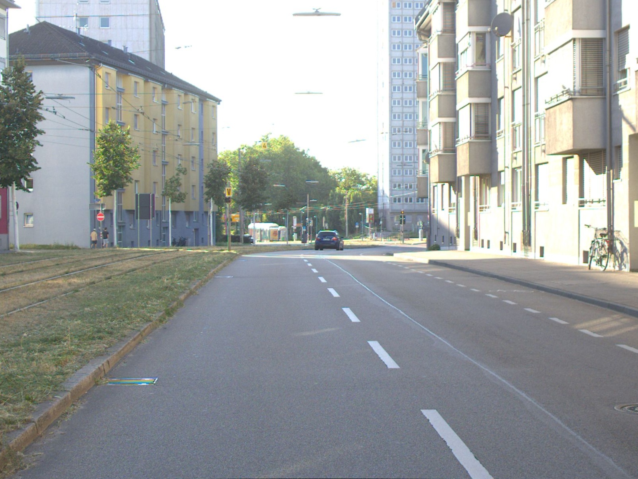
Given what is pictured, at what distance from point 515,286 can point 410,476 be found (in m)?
21.4

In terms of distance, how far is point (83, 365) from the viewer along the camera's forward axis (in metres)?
13.0

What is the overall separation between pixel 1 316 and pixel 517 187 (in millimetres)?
31215

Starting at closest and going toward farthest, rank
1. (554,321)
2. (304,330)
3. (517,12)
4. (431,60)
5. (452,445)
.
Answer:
(452,445), (304,330), (554,321), (517,12), (431,60)

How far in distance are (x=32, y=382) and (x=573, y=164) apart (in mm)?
30009

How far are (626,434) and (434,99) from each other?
228 ft

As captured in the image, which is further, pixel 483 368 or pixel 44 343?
pixel 44 343

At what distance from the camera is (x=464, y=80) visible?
2479 inches

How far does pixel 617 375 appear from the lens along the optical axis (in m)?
13.1

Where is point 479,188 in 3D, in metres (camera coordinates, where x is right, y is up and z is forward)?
(7.10, 2.23, 60.48)

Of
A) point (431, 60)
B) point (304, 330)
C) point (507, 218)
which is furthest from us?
point (431, 60)

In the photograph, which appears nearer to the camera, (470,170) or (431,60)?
(470,170)

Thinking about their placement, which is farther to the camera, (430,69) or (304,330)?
(430,69)

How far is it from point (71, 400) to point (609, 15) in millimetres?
25771

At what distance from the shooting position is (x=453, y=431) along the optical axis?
9.45 meters

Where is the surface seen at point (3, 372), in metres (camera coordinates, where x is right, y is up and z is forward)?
(-2.82, -1.18, 12.21)

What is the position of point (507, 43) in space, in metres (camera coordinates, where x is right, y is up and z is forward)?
(7.11, 7.32, 51.49)

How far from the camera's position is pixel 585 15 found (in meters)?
33.7

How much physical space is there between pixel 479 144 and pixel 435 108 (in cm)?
2597

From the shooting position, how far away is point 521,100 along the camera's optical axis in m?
48.2

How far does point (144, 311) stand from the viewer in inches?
745

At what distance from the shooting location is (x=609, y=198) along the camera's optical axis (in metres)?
34.8

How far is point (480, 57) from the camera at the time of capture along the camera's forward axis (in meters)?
53.2
